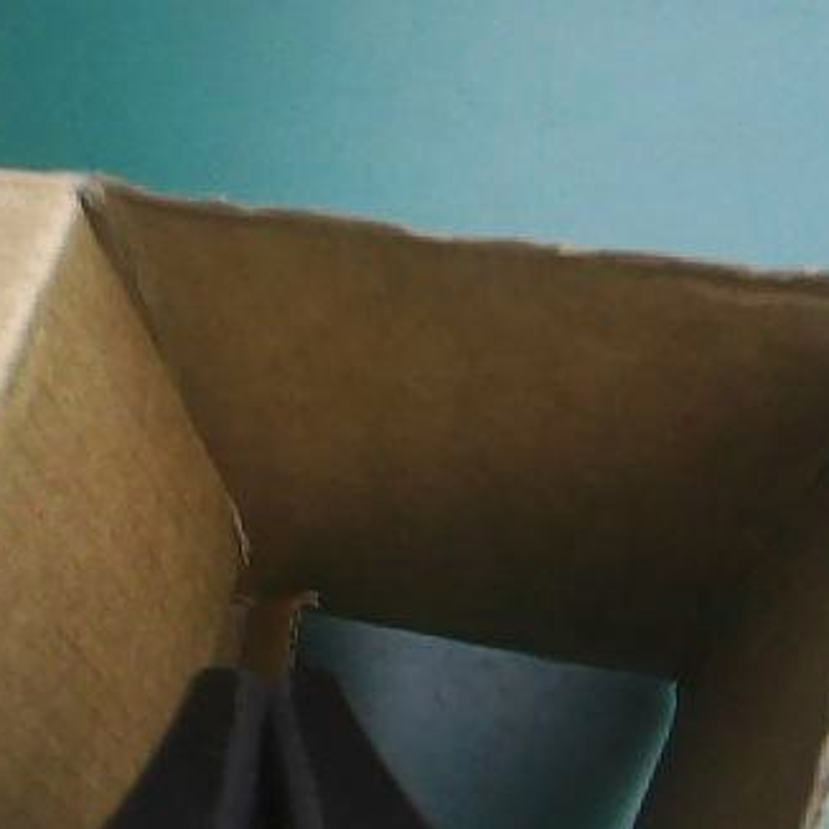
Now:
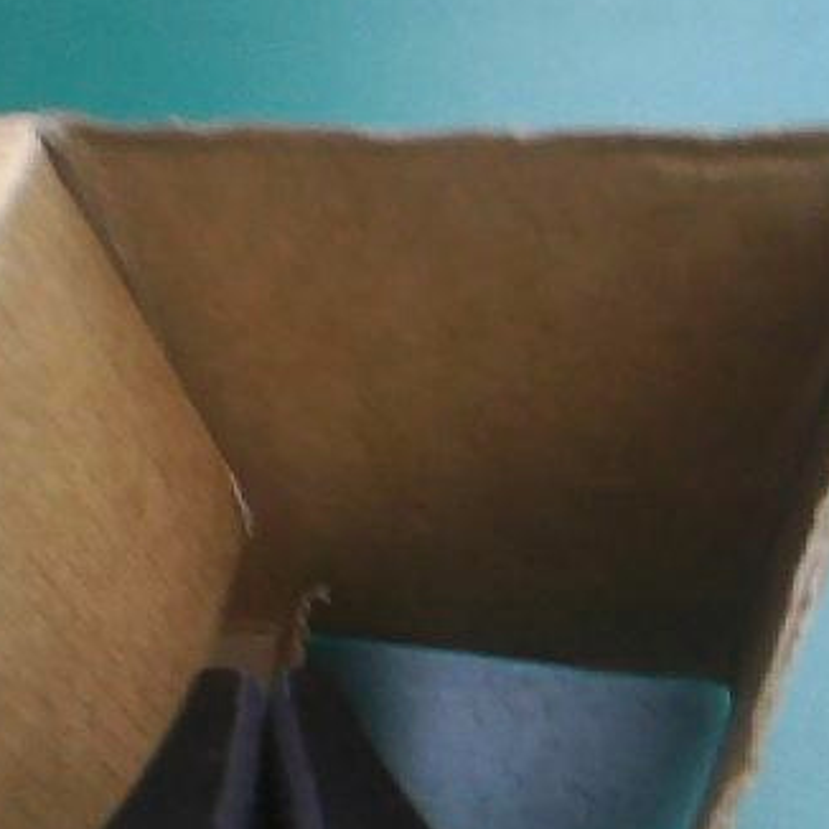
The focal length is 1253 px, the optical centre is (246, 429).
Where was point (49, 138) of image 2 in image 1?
[88, 198]
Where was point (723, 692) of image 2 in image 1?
[670, 688]
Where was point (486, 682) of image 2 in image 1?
[449, 664]
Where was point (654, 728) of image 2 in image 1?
[605, 717]
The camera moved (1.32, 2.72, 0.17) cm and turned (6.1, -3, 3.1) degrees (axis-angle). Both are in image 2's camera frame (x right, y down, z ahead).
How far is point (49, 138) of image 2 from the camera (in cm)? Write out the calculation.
In image 1: (88, 198)
Lens distortion: small
Corrected for the turn = (88, 198) rotated by (-6.1, 3, -3.1) degrees = (148, 342)
Parallax in y = 342 - 138 = 204 px
Pixels from centre = 342 - 429 = -87 px
Depth = (focal length × move down - pixels from centre × move ahead) / parallax = (1253 × 2.72 - (-87) × 0.17) / 204 = (3408.16 - (-14.79)) / 204 = 3422.95 / 204 = 16.8 cm
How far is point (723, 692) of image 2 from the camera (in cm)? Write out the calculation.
In image 1: (670, 688)
Lens distortion: small
Corrected for the turn = (670, 688) rotated by (-6.1, 3, -3.1) degrees = (775, 811)
Parallax in y = 811 - 692 = 119 px
Pixels from centre = 811 - 429 = 382 px
Depth = (focal length × move down - pixels from centre × move ahead) / parallax = (1253 × 2.72 - 382 × 0.17) / 119 = (3408.16 - 64.94) / 119 = 3343.22 / 119 = 28.1 cm
